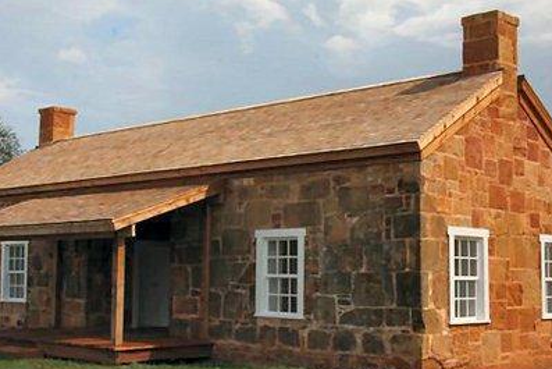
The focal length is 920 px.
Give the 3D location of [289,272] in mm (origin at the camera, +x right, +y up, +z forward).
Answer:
(233, -1466, 15470)

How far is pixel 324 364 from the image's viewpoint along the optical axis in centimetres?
1455

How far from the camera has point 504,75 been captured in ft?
52.3

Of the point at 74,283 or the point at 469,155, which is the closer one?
the point at 469,155

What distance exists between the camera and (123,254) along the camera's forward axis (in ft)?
50.6

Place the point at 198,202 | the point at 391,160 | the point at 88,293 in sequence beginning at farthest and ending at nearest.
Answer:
1. the point at 88,293
2. the point at 198,202
3. the point at 391,160

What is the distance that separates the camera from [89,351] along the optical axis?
15707mm

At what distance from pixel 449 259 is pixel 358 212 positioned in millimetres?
1572

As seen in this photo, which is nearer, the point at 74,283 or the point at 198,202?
the point at 198,202

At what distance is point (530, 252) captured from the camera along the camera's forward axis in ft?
53.3

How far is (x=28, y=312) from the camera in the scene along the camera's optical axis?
20856mm

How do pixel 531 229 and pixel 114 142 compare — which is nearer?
pixel 531 229

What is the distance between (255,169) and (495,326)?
188 inches

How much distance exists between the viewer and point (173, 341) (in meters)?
16.1

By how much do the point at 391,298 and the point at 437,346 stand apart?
38.0 inches

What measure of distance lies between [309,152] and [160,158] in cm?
483

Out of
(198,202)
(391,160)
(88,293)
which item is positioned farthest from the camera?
(88,293)

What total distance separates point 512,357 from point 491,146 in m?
3.53

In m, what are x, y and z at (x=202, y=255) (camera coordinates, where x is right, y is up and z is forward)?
(-1.33, -1.28, 16.74)

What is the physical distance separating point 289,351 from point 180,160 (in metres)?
4.62

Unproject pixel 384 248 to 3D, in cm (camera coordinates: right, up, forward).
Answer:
(164, -97, 1398)

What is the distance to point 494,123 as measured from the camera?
1560cm

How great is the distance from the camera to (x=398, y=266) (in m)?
13.8
